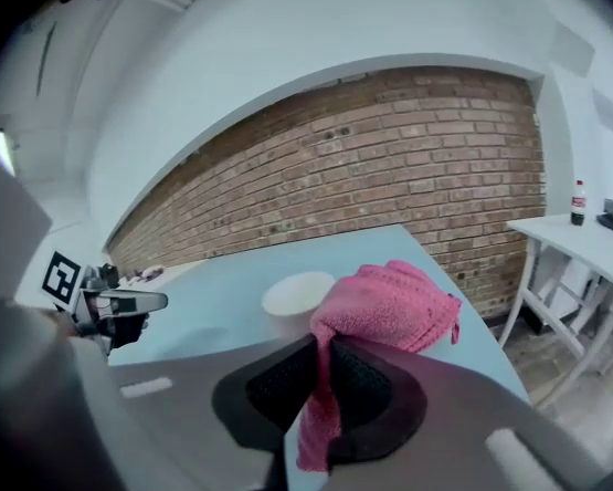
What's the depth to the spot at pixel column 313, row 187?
Somewhere near 74.2 centimeters.
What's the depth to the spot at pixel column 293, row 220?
Somewhere near 82.2 centimeters.
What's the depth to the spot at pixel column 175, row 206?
Somewhere near 111.2 centimeters.
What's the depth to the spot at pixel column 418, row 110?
Somewhere near 49.1 centimeters.
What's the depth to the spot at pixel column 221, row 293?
Somewhere near 46.4 centimeters.
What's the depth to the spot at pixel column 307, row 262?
Somewhere near 51.7 centimeters.
